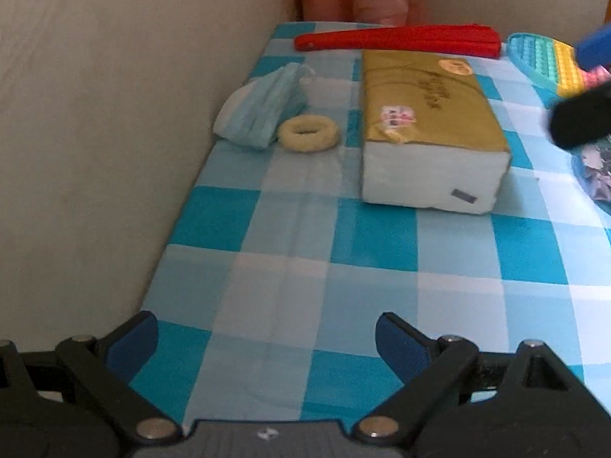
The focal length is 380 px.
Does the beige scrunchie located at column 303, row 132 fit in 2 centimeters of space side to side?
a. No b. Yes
a.
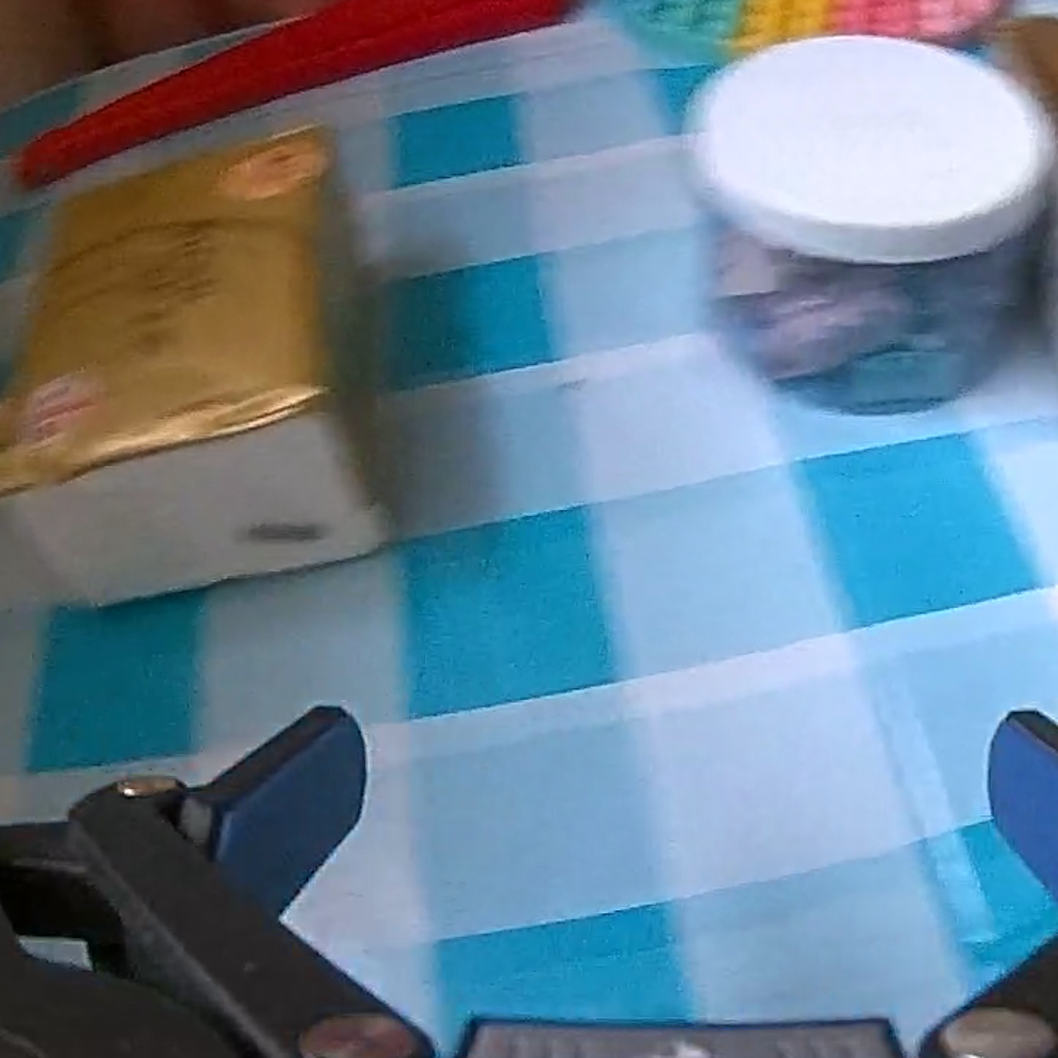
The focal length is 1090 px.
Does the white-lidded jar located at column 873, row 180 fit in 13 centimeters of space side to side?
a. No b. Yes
b.
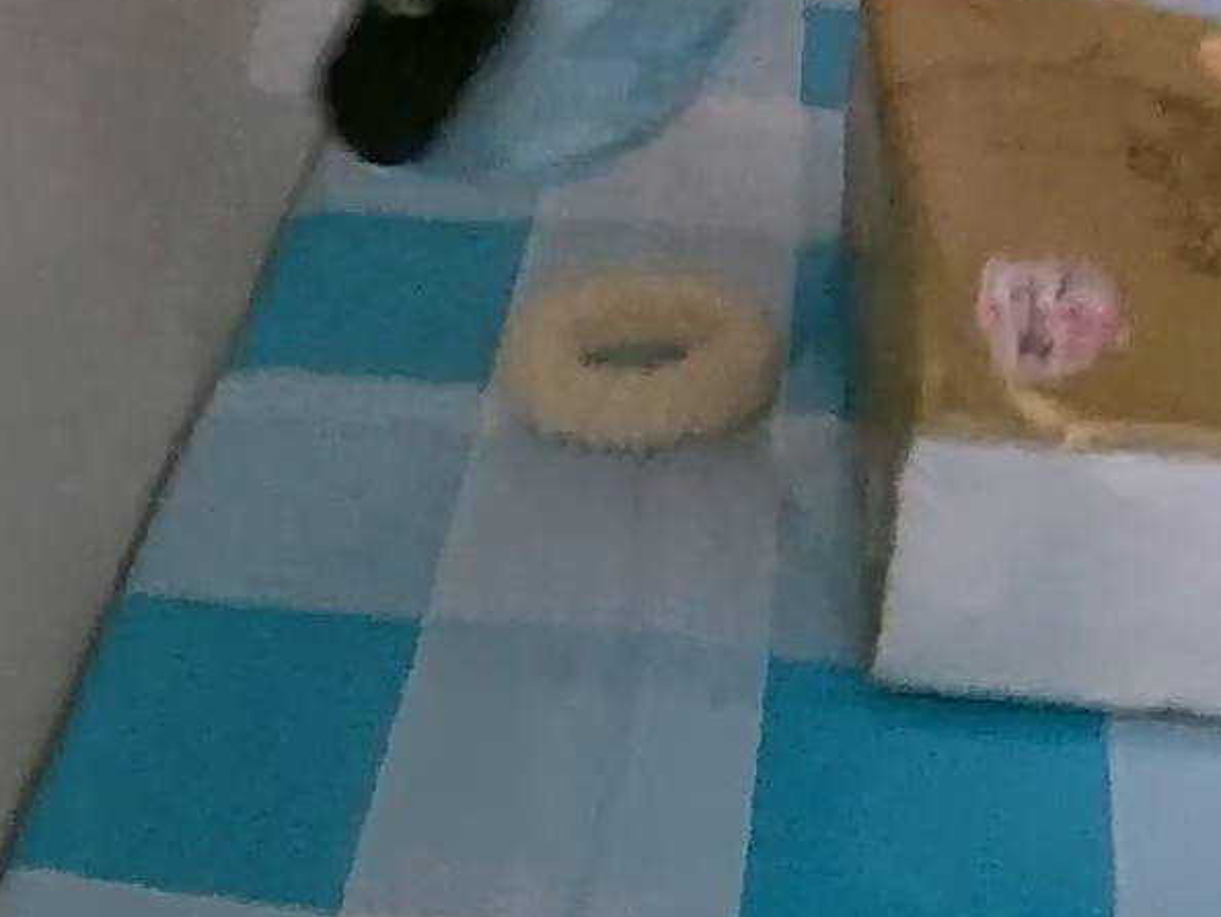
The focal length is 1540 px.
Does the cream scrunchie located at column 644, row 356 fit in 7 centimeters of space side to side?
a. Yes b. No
a.
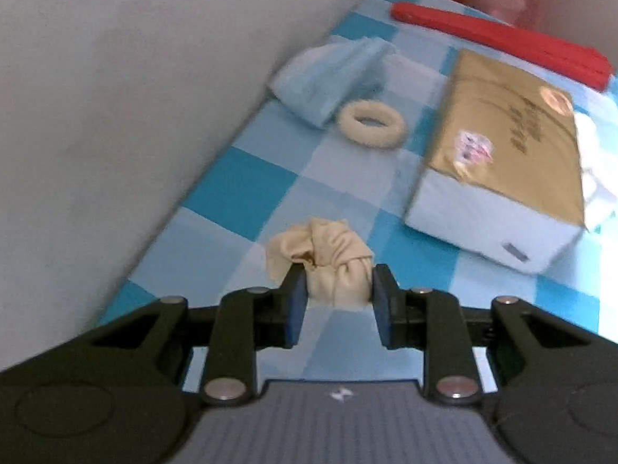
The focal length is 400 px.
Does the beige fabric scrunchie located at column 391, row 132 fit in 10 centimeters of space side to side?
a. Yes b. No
a.
